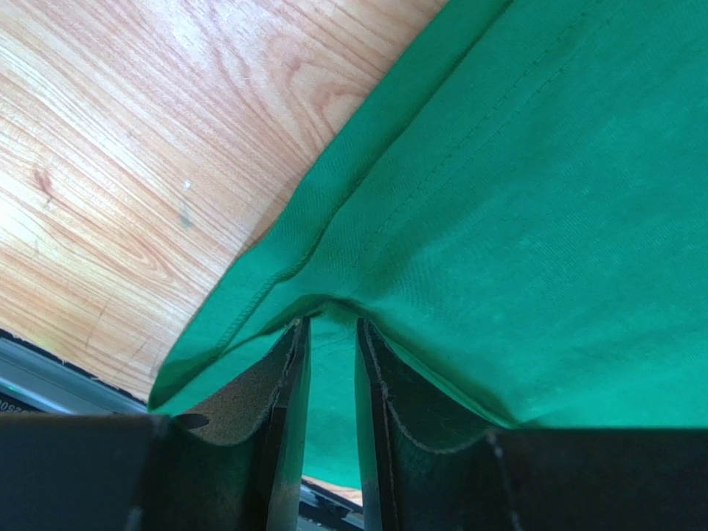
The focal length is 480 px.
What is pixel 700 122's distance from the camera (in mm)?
122

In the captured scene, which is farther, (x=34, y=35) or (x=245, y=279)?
(x=245, y=279)

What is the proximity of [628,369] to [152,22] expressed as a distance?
0.624ft

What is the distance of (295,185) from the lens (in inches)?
5.51

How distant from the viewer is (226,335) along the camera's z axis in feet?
0.593

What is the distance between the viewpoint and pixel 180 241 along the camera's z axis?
156mm

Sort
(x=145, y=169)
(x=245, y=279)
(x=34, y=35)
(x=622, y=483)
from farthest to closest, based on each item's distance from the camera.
(x=245, y=279), (x=145, y=169), (x=34, y=35), (x=622, y=483)

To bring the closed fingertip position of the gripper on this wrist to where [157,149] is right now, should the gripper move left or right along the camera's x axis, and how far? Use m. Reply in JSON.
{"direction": "left", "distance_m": 0.049}

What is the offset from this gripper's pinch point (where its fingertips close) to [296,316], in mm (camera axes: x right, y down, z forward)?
(-14, -2, 22)

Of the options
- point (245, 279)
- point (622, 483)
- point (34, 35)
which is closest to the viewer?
point (622, 483)

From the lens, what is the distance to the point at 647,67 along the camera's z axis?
0.114m

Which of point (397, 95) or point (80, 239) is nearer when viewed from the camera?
point (397, 95)

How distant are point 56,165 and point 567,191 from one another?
150mm

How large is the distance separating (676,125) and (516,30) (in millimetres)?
50

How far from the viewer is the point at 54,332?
0.630 feet

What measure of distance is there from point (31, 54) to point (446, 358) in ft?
0.529

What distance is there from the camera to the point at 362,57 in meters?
0.115

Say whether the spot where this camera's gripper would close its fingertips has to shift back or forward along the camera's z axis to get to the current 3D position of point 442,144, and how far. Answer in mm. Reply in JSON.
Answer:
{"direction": "back", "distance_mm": 22}

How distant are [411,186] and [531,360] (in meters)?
0.090

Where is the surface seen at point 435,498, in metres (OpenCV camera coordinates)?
(0.008, 0.023, 0.048)

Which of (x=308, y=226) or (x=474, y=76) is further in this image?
(x=308, y=226)

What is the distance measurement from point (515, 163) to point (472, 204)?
0.016 m

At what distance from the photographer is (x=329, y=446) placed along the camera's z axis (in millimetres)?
227

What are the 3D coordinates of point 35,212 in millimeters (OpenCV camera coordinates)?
(-105, -17, 152)

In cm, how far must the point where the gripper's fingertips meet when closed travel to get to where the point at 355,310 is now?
2.1

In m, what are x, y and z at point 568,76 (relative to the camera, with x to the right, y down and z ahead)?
(0.051, -0.045, 0.116)

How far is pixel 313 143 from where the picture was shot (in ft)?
0.430
